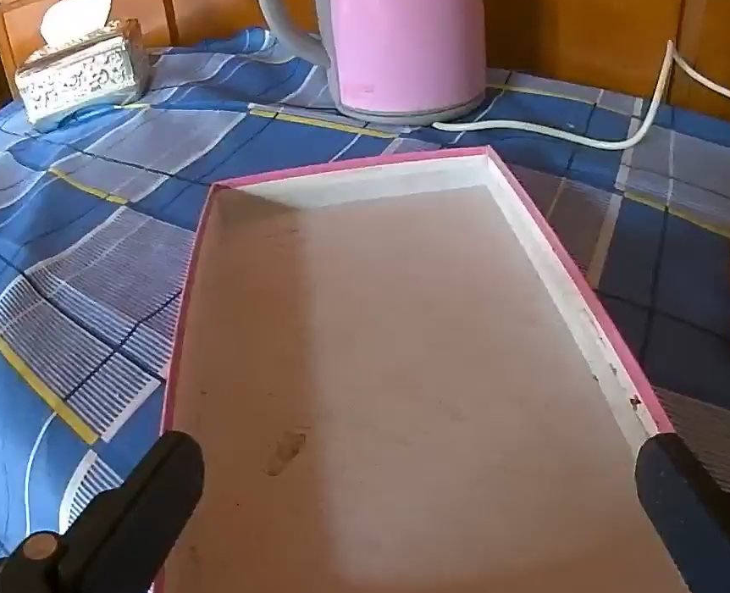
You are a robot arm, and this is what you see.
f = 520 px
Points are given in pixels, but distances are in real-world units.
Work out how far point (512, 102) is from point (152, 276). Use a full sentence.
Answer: A string stretched from point (512, 102) to point (152, 276) would measure 13.3 inches.
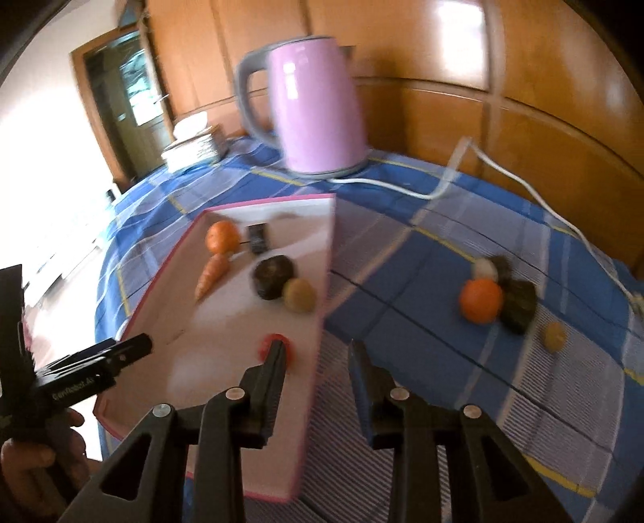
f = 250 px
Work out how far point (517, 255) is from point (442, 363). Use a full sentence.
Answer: A string stretched from point (517, 255) to point (442, 363) would measure 6.8 inches.
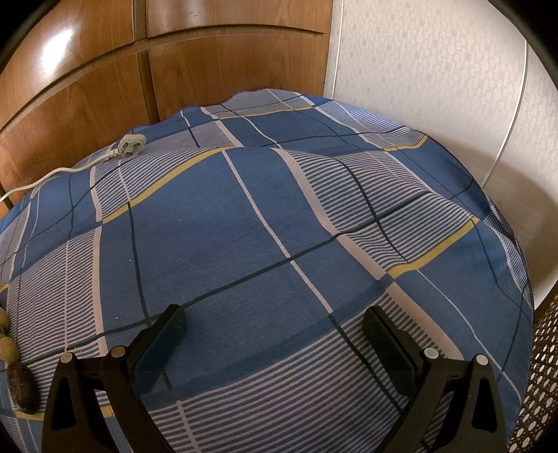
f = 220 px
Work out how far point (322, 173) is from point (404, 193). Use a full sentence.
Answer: A string stretched from point (322, 173) to point (404, 193) would measure 2.6 inches.
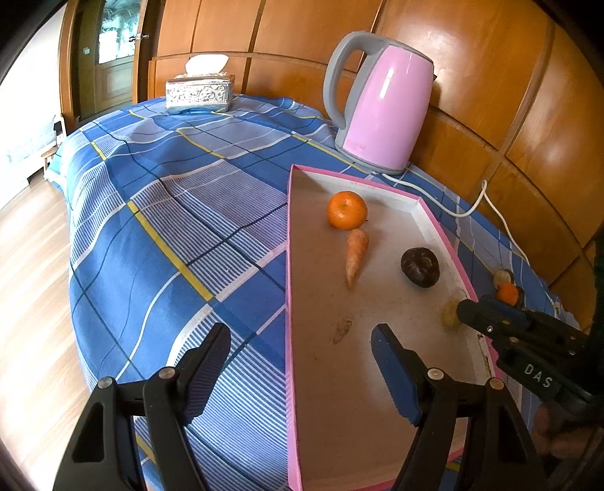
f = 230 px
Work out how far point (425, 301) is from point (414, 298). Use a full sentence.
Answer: A string stretched from point (425, 301) to point (414, 298) would measure 0.5 inches.
